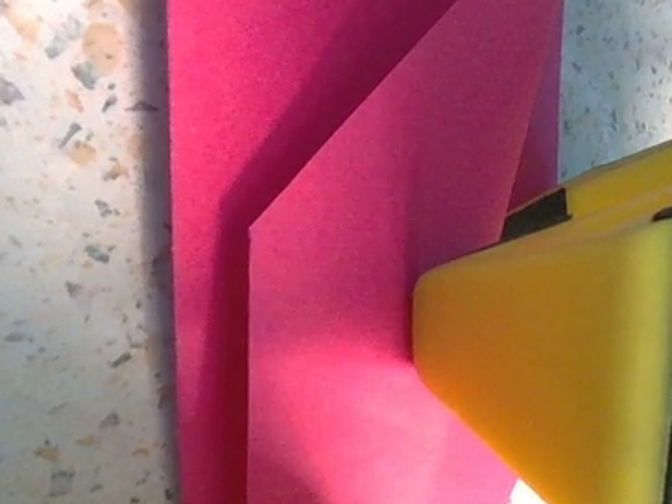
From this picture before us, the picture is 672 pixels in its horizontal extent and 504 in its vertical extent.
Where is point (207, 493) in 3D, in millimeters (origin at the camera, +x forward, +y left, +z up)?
(87, 16, -30)

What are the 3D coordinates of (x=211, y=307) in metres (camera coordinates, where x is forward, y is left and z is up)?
(0.086, 0.015, -0.007)

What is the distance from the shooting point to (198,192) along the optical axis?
0.083 metres

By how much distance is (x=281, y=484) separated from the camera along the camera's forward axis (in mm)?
90

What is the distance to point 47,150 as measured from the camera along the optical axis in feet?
0.242

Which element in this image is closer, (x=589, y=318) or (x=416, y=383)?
(x=589, y=318)

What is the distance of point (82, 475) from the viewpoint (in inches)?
3.08

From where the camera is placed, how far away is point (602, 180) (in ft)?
0.403

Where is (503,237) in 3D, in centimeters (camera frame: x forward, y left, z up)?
(12.6, -2.9, 0.2)

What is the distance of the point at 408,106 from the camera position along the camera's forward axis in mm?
94

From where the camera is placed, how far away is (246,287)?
0.290 feet

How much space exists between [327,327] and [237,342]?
12 mm

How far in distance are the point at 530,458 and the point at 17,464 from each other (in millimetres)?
55

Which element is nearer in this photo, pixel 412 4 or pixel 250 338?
pixel 250 338

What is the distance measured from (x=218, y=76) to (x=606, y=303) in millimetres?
49

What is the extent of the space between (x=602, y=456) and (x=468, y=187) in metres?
0.045

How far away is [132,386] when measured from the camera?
0.269 ft

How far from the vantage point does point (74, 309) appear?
0.077 m

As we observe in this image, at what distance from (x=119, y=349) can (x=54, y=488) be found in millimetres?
16

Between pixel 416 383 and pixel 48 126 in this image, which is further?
pixel 416 383
